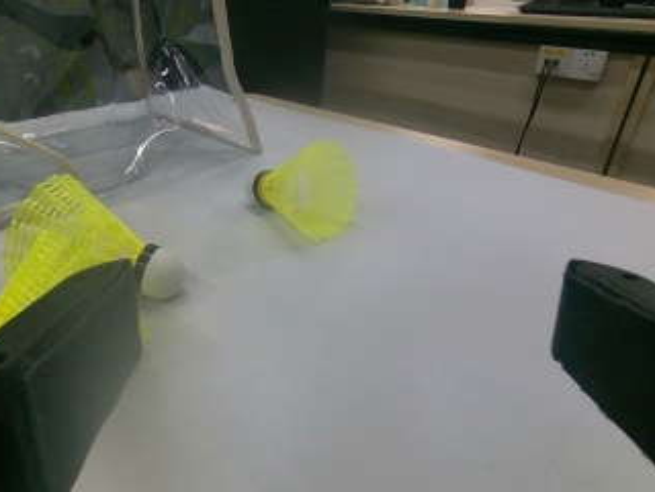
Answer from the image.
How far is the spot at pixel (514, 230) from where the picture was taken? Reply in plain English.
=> Roughly 0.319 metres from the viewpoint.
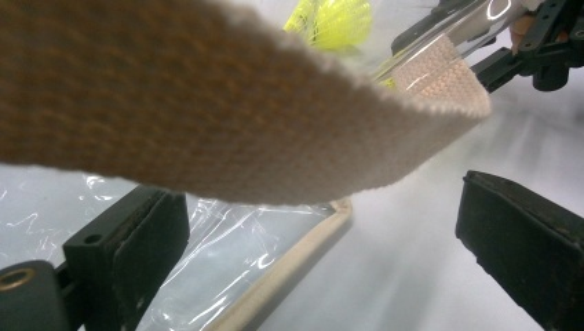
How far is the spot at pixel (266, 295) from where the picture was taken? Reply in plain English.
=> Roughly 0.132 metres from the viewpoint.
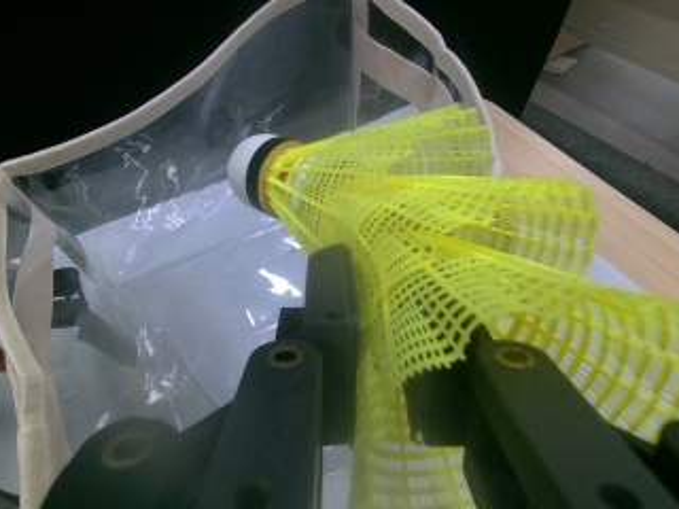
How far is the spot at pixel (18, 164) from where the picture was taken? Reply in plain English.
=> Roughly 0.201 metres from the viewpoint.
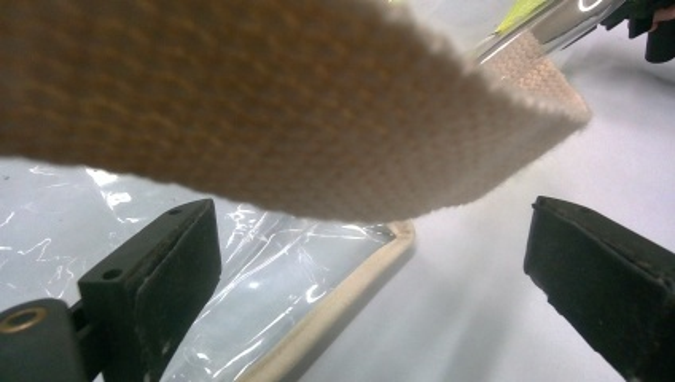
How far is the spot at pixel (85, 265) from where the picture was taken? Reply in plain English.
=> Roughly 0.149 metres from the viewpoint.
